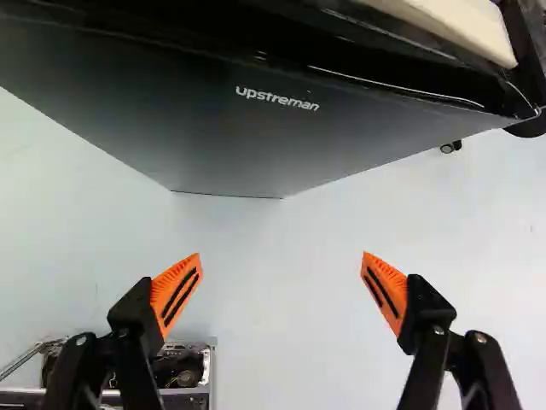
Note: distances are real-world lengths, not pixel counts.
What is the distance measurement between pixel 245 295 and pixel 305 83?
2.826 feet

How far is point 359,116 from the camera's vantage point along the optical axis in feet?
0.671

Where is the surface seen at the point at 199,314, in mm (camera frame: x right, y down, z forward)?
(-329, 402, 817)

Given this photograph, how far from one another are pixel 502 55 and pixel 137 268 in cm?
99.3

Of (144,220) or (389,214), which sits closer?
(144,220)

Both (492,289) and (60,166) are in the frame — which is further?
(492,289)

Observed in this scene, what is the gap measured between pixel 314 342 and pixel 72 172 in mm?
1200

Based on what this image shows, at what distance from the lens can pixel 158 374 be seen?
26.32 inches

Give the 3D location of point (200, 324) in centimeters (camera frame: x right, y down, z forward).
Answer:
(-32.6, 44.0, 81.7)

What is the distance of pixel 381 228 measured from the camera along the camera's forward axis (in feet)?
3.639

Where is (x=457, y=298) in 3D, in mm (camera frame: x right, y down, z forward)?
(1116, 531, 1272)

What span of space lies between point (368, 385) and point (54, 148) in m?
1.715

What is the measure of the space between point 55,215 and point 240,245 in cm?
64.5

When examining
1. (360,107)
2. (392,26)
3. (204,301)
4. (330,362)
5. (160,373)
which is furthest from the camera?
(330,362)

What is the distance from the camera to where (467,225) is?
1.321 metres

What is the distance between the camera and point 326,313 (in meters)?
0.990

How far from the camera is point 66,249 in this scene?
27.22 inches

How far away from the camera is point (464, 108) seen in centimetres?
17.9

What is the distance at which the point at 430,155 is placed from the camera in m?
1.238

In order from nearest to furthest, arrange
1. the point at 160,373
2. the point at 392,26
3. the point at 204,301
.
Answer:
the point at 392,26, the point at 160,373, the point at 204,301

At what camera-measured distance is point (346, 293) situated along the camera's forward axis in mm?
1030

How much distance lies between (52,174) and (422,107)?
105.2 centimetres

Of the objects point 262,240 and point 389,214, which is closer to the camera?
point 262,240
